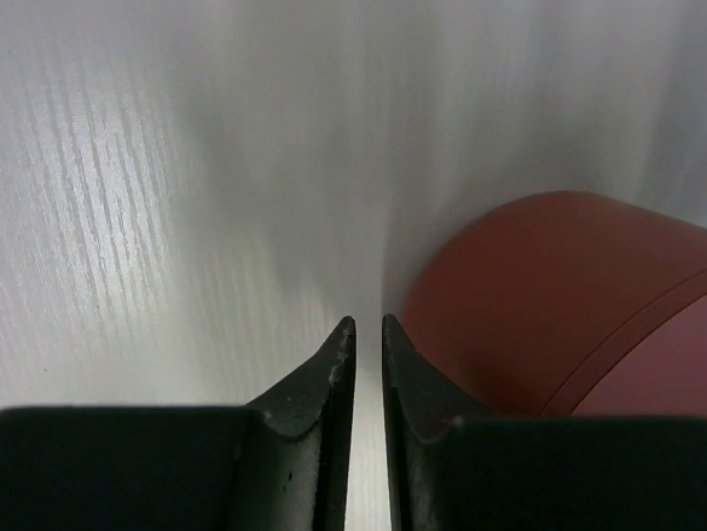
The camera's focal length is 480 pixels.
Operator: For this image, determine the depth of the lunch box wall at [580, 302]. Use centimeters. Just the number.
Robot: 13.7
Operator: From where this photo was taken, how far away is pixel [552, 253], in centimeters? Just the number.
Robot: 15.9
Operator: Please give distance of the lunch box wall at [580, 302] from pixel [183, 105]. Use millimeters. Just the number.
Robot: 137
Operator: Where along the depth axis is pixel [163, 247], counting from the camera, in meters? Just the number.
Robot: 0.168
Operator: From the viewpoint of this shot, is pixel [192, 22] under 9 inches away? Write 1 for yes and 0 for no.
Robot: 1
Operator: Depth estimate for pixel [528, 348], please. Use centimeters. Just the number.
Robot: 14.1
